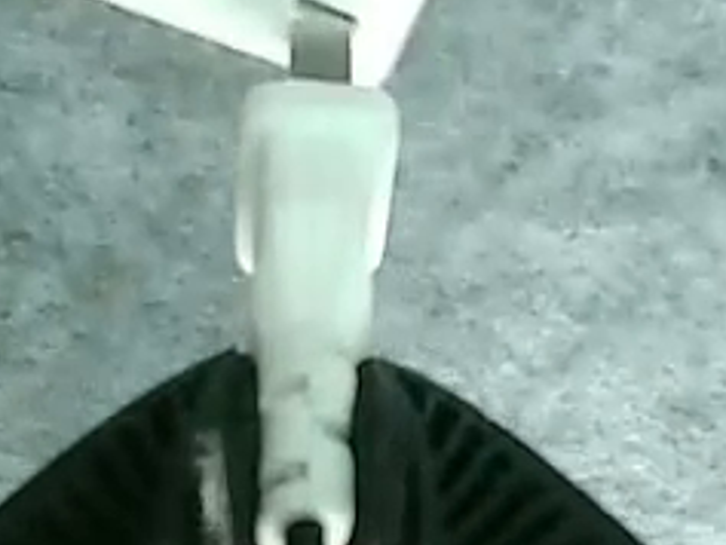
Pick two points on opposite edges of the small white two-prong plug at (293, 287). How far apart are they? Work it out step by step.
Real span ≈ 1.1 cm
Edges: (250, 283), (372, 297)
Apparent span = √((372 - 250)² + (297 - 283)²) = 123 px
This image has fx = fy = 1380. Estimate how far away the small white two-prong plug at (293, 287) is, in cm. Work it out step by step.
Depth = focal length · real span / apparent span = 1380 · 1.1 / 123 = 12.3 cm
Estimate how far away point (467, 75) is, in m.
0.173
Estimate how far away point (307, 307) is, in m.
0.121
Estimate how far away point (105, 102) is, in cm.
17.9
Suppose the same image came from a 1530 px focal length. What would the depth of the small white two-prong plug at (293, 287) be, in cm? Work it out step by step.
Depth = focal length · real span / apparent span = 1530 · 1.1 / 123 = 13.7 cm
